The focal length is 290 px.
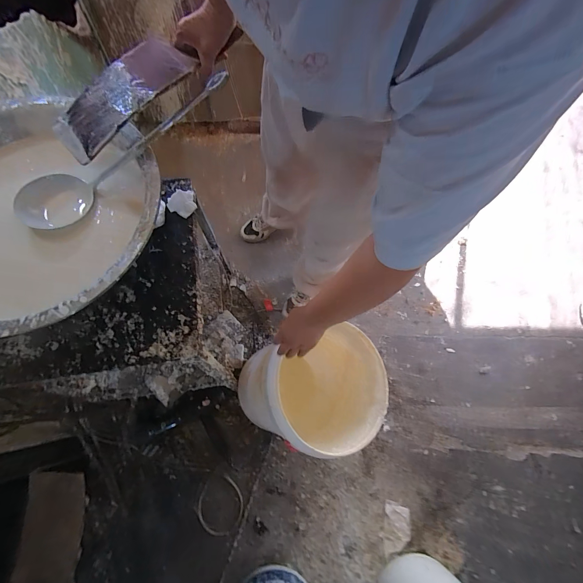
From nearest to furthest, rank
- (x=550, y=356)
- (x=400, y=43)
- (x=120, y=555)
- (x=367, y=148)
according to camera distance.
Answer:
(x=400, y=43) < (x=367, y=148) < (x=120, y=555) < (x=550, y=356)

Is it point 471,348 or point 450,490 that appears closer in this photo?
point 450,490

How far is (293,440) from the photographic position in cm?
59.8

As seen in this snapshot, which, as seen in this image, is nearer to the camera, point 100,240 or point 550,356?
point 100,240

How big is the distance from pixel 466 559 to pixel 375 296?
0.997 metres

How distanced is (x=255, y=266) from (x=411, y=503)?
951 mm

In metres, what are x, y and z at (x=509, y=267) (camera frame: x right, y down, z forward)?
(0.868, -0.097, 1.160)

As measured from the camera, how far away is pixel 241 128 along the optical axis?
4.199ft

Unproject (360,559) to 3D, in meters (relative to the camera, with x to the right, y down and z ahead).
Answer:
(0.200, 0.779, 0.849)

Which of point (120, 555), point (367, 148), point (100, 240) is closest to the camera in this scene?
point (367, 148)

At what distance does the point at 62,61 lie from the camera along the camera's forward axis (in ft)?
2.845

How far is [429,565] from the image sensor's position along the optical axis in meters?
0.824

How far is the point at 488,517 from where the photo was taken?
0.891 metres

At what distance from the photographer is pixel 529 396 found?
1.015 metres

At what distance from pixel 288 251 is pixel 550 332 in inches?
39.65

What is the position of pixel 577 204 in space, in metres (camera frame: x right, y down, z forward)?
(1.201, -0.368, 1.225)

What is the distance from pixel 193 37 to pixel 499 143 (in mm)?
504

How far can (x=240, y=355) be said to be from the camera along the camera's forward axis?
1025mm

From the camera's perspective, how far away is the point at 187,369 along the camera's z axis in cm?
80.5

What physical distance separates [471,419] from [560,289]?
0.621m

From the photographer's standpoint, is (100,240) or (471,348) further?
(471,348)

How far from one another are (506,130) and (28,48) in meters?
1.139

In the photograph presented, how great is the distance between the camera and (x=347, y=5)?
16.7cm
